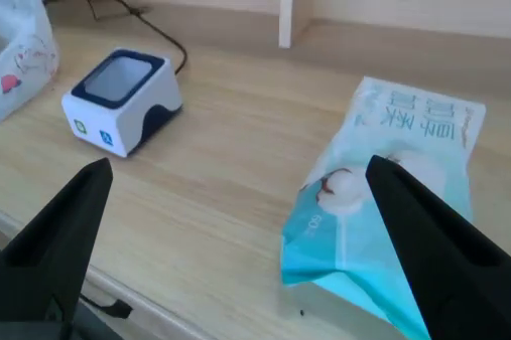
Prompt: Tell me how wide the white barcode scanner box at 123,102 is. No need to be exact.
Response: 14 centimeters

